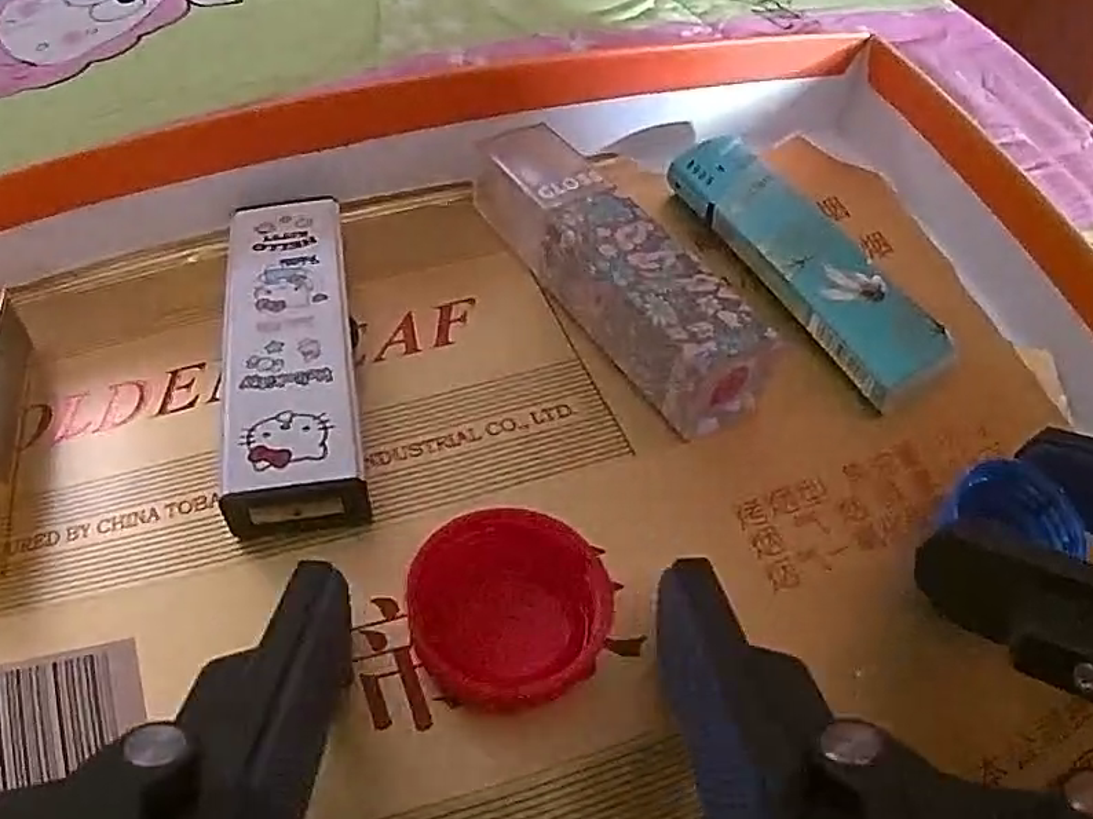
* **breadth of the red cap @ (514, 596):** 3.0 centimeters
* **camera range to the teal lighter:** 16.3 centimeters
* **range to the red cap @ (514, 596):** 13.0 centimeters
